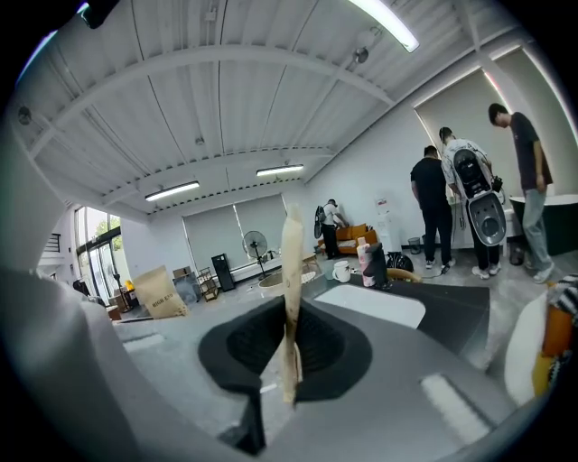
Query: At which pixel can you see a white cup, and how far away, in m? (Use 'not visible' if it's out of view.)
Result: (341,270), 0.7 m
